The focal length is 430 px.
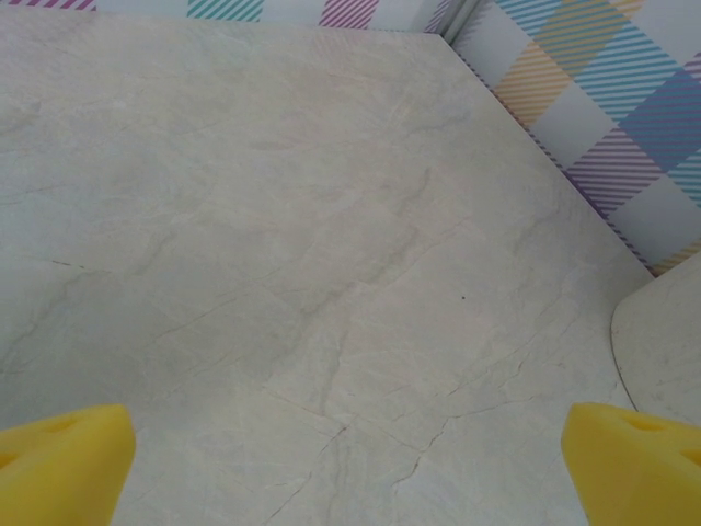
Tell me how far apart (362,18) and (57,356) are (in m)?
0.553

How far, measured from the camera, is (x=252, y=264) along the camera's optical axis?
1.017ft

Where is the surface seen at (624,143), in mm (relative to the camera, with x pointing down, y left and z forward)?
(-160, -370, 561)

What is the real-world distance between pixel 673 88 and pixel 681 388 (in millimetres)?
367

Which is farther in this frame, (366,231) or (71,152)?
(366,231)

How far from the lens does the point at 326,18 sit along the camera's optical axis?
0.552 meters

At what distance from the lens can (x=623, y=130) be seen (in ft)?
1.835

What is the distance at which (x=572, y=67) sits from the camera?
58.6cm

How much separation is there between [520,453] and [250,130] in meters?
0.343

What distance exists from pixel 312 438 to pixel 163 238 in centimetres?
16.5

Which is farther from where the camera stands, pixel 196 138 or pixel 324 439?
pixel 196 138

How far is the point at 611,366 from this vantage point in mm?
407

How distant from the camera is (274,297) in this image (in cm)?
30.3

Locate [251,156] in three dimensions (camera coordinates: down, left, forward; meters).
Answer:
(-0.093, 0.080, 0.369)

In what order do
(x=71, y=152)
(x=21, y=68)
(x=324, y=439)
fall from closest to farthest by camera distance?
(x=324, y=439), (x=71, y=152), (x=21, y=68)

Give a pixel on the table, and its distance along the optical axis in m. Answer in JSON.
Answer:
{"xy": [329, 275], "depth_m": 0.333}

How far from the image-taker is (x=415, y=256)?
38.2cm

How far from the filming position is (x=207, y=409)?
24.6cm
